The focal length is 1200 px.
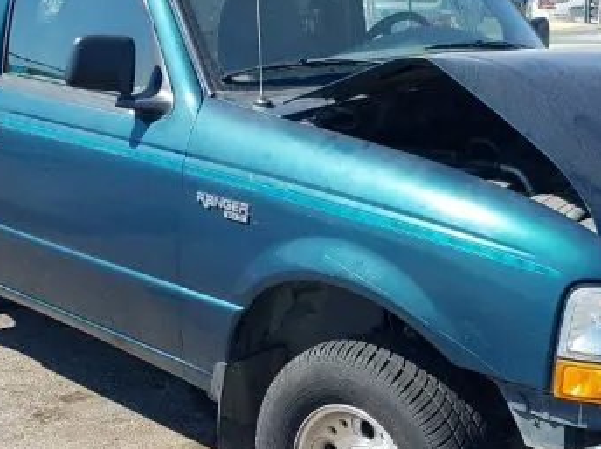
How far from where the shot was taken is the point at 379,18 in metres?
4.37

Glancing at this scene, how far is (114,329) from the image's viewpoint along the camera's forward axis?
13.8ft

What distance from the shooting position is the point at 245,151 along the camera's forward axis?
11.4ft

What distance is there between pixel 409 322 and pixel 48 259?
1.81m

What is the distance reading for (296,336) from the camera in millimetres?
3682

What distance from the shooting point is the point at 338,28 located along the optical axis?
4220 millimetres

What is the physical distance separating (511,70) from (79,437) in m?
2.34

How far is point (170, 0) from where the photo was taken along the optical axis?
12.8ft

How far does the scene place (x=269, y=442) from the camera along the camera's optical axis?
3.45 m

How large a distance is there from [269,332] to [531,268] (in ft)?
3.75

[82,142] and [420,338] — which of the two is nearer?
[420,338]

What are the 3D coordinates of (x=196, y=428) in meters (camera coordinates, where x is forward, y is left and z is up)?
(4.72, 0.41, -0.81)

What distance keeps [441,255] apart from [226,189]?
84 cm

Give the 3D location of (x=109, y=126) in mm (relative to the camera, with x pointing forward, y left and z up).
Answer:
(3970, 626, 320)

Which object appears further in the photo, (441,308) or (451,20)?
(451,20)

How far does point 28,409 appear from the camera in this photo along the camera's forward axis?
4.96 meters

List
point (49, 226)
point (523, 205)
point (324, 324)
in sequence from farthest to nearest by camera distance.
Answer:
point (49, 226) > point (324, 324) > point (523, 205)

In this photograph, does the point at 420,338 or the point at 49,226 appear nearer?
the point at 420,338

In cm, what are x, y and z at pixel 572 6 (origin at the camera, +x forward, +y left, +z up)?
(1841, -420, 337)

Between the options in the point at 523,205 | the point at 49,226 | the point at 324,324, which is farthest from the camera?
the point at 49,226

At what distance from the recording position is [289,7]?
4134 mm

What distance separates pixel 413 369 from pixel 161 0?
1570 mm

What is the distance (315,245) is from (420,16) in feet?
5.03
